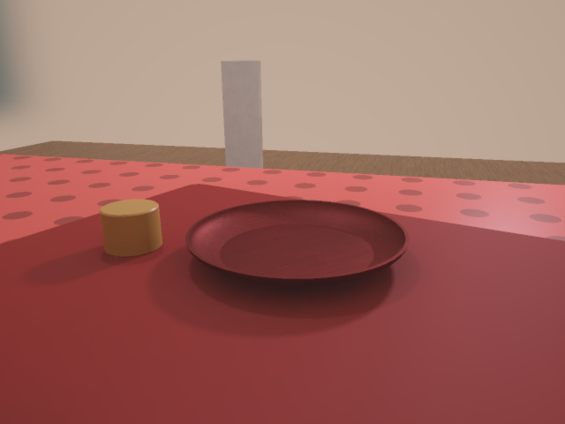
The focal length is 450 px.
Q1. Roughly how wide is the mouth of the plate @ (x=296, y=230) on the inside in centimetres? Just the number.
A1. 14.1

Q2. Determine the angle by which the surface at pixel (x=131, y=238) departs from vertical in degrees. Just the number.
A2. 0

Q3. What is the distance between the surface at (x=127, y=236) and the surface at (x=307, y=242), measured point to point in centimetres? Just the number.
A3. 12.2

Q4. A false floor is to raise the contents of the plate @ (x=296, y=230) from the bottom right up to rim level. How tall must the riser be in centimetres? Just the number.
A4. 1.4

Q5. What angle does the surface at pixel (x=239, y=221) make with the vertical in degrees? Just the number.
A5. 60

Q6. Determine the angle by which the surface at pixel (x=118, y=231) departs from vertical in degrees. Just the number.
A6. 0

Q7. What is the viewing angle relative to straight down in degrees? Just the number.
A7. 72

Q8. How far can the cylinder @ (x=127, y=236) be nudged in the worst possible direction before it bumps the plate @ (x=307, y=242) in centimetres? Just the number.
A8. 2.4

